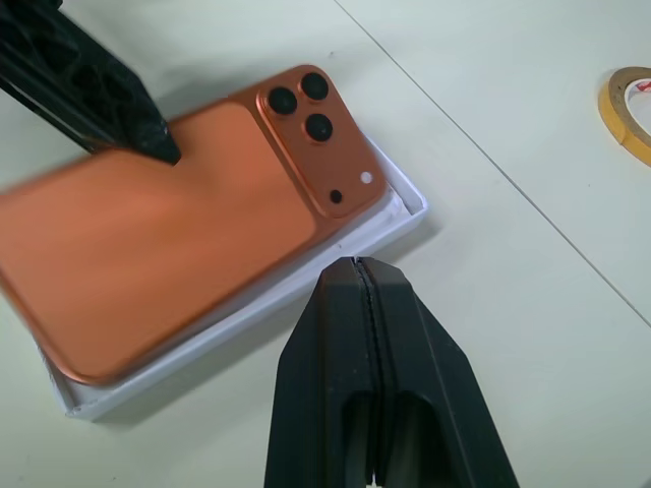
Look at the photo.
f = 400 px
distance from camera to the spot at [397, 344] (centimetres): 6.4
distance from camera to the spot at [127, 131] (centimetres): 13.6
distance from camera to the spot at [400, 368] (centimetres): 6.1
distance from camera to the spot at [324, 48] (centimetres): 29.3
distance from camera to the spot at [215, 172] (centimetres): 16.0
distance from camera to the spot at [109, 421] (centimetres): 15.9
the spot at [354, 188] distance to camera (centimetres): 19.3
